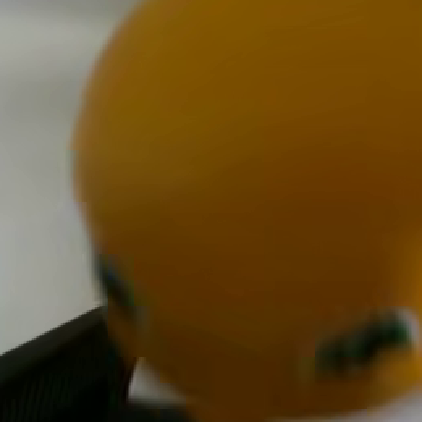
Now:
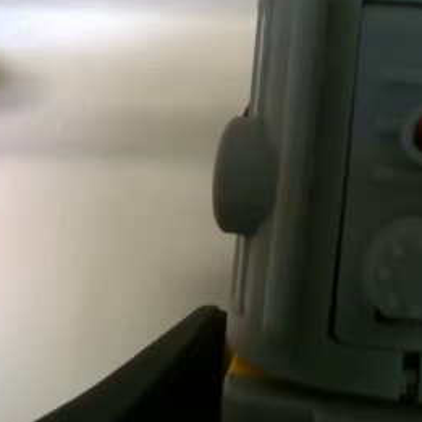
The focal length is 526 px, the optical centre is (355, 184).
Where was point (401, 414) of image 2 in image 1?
moved
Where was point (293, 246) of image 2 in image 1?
moved
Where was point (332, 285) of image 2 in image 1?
moved
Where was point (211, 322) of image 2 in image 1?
on the gripper
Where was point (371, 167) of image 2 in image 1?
out of view
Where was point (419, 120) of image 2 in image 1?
out of view
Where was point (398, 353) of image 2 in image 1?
moved
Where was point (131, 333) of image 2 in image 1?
out of view
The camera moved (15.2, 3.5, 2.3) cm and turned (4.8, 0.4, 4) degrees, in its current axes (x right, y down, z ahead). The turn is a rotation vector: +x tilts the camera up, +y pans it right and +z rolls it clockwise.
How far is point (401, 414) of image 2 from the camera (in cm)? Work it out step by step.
Match in image 1: it moved, so can't triangulate
Estimated depth: about 6.0 cm
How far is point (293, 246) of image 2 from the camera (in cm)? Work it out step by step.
Match in image 1: it moved, so can't triangulate
Estimated depth: about 6.3 cm
